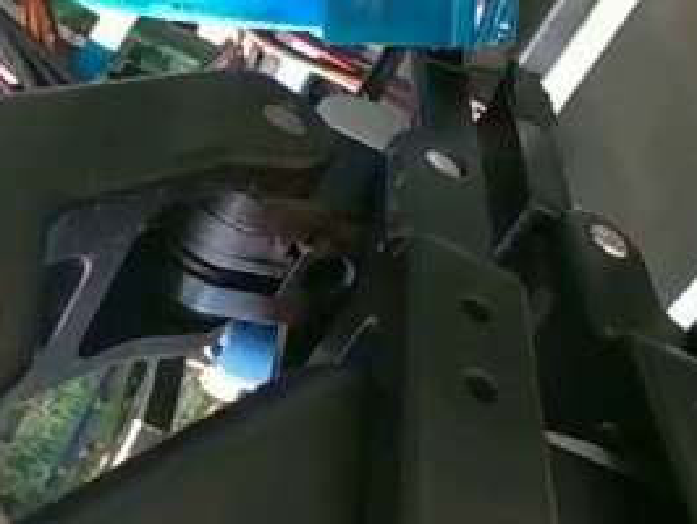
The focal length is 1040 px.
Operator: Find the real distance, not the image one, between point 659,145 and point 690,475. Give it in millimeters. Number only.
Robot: 180
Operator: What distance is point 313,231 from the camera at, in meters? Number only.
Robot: 0.12
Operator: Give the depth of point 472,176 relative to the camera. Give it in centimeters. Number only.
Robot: 12
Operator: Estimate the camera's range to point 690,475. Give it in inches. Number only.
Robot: 3
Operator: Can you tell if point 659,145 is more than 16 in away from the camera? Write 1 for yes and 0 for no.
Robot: 0
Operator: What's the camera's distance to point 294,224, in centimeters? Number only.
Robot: 12
